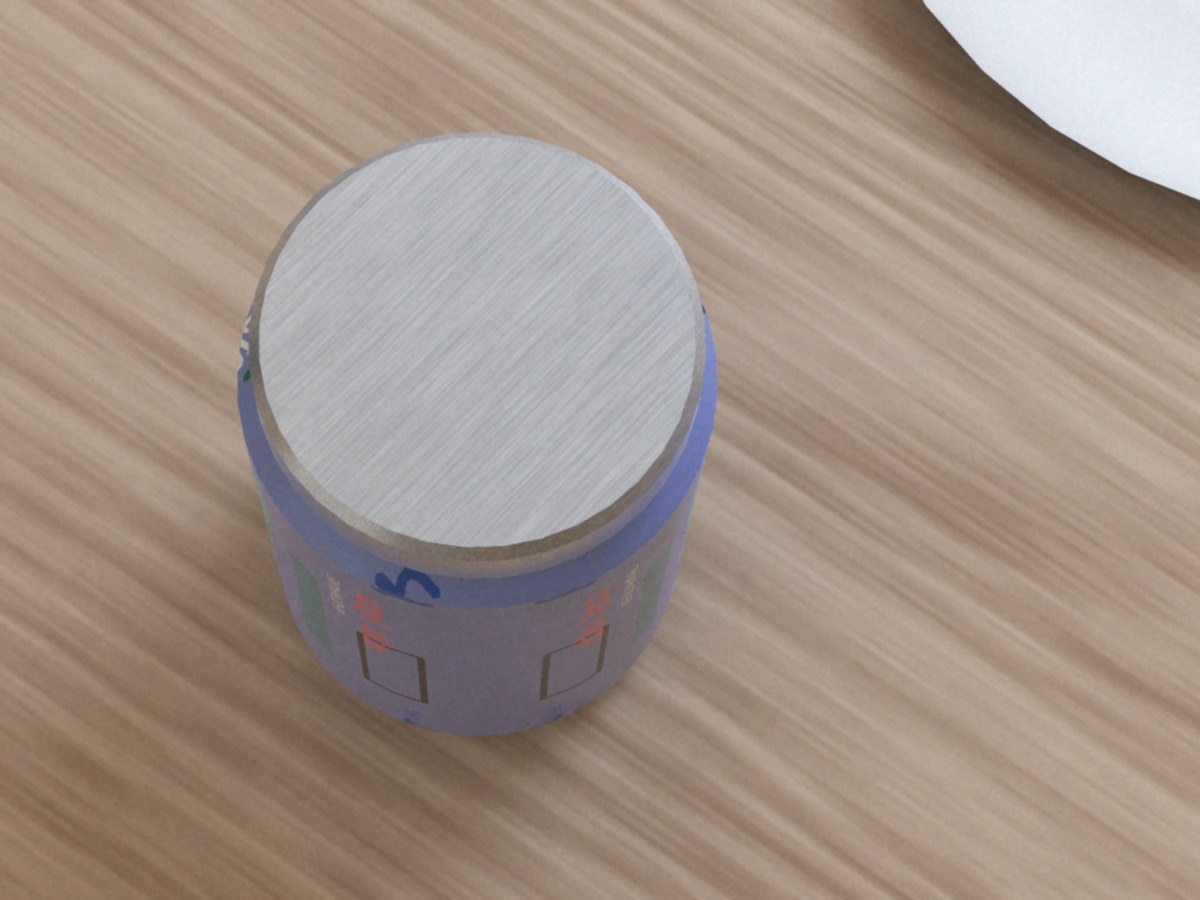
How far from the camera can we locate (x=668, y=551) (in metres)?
0.52

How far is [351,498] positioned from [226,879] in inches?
5.60

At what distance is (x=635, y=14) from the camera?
0.65 m

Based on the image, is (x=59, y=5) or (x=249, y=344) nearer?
(x=249, y=344)

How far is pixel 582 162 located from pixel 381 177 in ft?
0.12

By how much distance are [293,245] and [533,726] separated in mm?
144

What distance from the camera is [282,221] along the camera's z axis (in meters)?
0.62

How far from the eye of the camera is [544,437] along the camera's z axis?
0.47m

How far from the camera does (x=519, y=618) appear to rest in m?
0.49

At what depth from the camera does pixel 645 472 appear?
1.547 feet

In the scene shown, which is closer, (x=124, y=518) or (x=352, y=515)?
(x=352, y=515)

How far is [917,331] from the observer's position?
0.62 m

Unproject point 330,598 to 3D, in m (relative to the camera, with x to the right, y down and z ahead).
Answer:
(-0.050, 0.028, 0.514)

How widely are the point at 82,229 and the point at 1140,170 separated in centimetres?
24.0

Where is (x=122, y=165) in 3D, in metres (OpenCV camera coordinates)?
(-0.109, -0.065, 0.628)

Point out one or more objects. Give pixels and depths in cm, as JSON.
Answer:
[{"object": "jar", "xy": [477, 427], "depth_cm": 47.3}]

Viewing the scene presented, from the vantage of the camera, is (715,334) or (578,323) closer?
(578,323)

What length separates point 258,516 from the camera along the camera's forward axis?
0.60 meters
